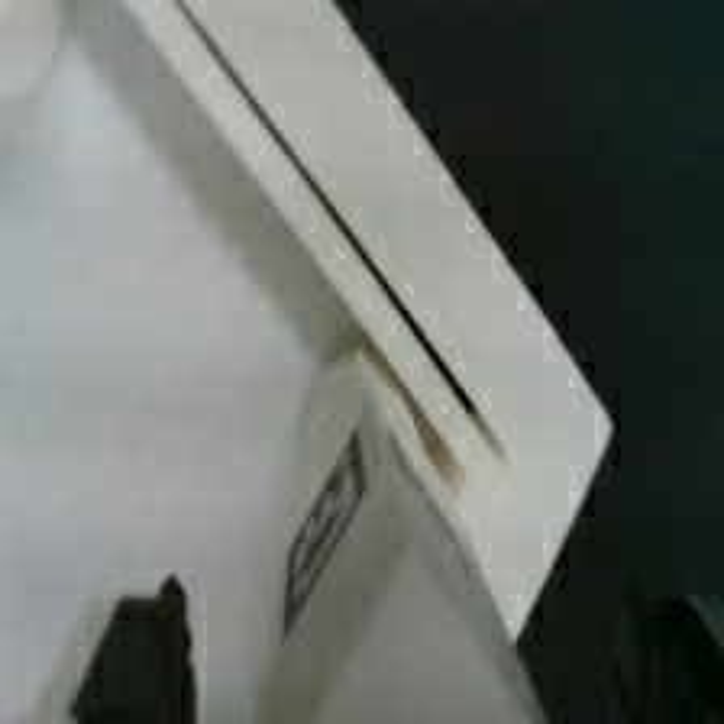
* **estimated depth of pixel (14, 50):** 12.6 cm
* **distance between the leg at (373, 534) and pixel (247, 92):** 6.7 cm
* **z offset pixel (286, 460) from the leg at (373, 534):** 7.5 cm
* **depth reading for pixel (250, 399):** 14.4 cm
